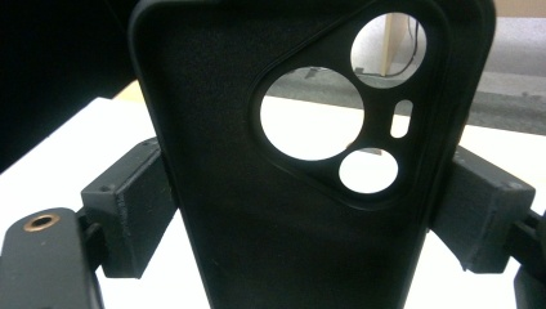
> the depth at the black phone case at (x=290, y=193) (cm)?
roughly 8.1 cm
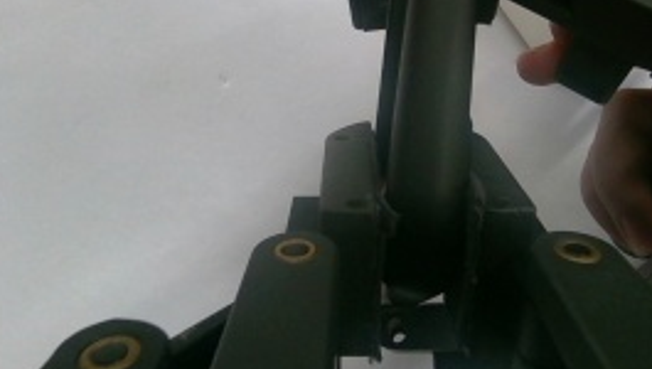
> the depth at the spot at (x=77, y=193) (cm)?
roughly 22.7 cm
